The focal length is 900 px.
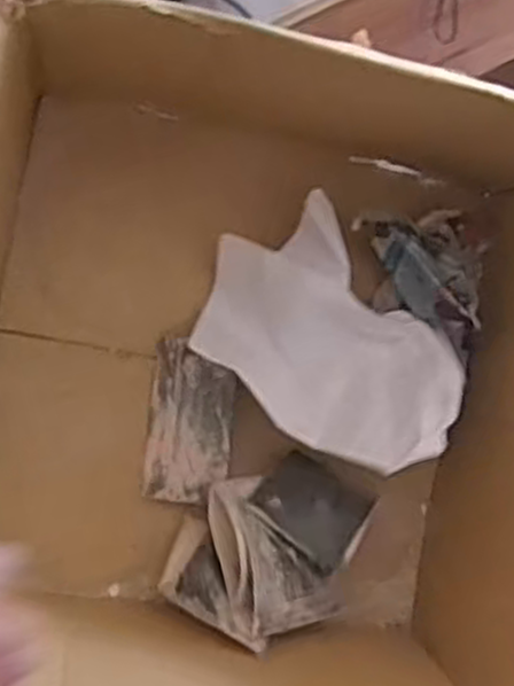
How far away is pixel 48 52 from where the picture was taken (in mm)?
574

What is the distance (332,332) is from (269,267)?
0.196 ft

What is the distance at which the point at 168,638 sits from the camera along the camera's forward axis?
613 millimetres

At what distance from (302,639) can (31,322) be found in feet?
0.924

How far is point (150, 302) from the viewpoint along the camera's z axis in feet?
2.075

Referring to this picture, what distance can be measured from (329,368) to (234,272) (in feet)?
0.296

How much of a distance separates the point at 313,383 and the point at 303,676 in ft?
0.605

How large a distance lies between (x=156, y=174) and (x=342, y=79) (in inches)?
5.78

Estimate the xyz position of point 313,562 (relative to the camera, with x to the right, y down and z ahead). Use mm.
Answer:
(37, 140, 590)

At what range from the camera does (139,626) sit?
61.8 centimetres

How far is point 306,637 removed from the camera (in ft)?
2.062

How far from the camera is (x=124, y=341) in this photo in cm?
63.0

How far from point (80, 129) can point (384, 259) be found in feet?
0.742

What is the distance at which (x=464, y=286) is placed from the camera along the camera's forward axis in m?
0.638

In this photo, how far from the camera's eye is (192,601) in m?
0.595

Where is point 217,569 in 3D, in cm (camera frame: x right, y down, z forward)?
(-2.6, 14.7, 60.5)

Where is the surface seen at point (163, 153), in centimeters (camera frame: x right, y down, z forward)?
(-6.4, -13.0, 61.0)

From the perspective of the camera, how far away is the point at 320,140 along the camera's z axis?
0.641m
